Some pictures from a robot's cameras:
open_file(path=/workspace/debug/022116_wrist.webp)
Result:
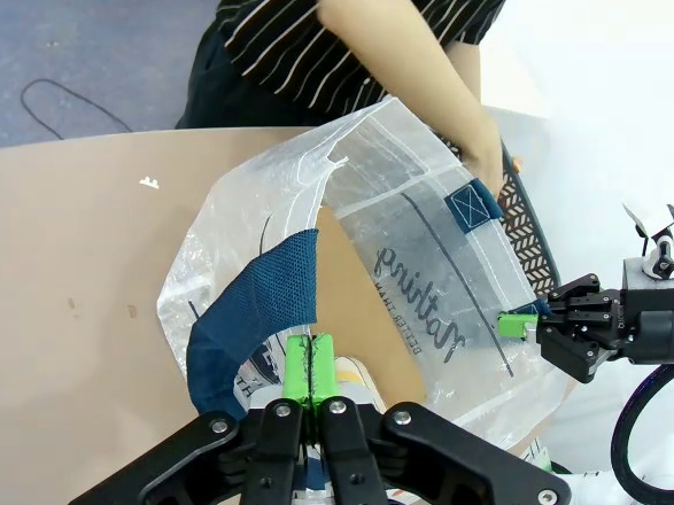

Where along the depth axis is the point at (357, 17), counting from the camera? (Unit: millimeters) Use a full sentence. The z-distance from the camera to the point at (357, 17) is 389 millimeters.
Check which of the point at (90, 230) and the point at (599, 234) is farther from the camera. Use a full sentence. As for the point at (90, 230) and the point at (599, 234), the farther away is the point at (599, 234).
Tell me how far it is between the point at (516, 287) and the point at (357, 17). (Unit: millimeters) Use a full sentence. The 3D distance between the point at (516, 287) and the point at (357, 17) comes to 311 millimeters.
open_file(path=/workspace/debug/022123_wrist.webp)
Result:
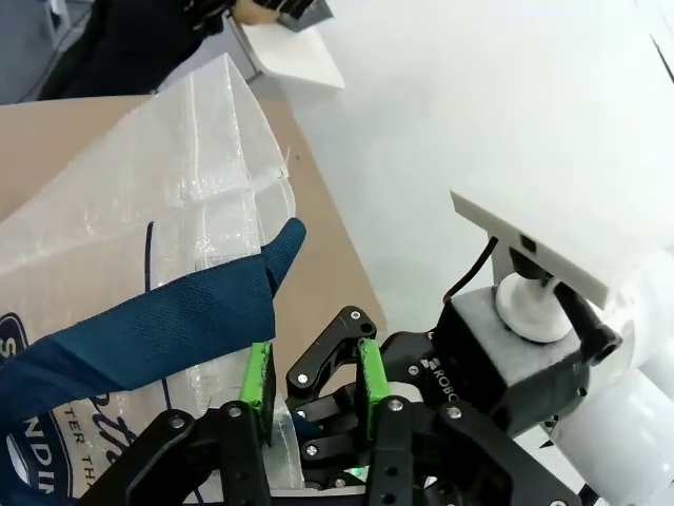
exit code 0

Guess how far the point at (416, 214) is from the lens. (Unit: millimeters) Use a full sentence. The depth of the point at (416, 214) is 1287 millimeters.
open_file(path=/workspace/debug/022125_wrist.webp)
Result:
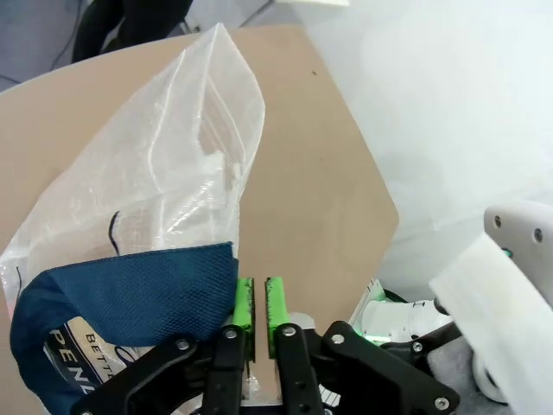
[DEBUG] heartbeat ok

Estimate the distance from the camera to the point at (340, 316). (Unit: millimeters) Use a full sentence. From the viewpoint of this photo, the point at (340, 316) is 571 millimeters away.
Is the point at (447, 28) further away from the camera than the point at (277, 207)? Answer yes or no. Yes
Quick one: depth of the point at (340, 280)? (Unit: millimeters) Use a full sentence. Along the camera's viewing axis, the point at (340, 280) is 591 millimeters out.
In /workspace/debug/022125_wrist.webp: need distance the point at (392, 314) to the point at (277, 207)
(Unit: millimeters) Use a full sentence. The estimated distance from the point at (277, 207) to the point at (392, 314) is 465 millimeters.
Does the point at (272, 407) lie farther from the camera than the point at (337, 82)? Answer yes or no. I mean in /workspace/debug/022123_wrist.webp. No
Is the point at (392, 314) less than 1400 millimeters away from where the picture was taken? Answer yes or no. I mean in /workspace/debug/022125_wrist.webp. Yes
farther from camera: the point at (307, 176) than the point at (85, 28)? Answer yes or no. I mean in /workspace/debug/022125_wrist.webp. No
